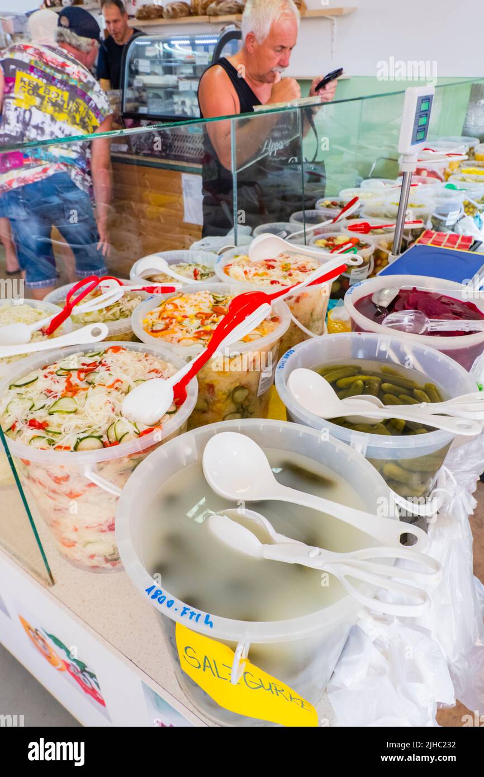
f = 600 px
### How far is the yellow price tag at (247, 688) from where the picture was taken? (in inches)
About 23.0 inches

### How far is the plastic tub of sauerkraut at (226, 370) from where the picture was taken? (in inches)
About 34.2 inches

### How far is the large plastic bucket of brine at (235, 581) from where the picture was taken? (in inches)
About 25.0 inches

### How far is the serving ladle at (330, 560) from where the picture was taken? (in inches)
About 22.6 inches

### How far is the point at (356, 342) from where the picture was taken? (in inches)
About 38.0 inches

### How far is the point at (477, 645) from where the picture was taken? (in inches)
About 42.2 inches

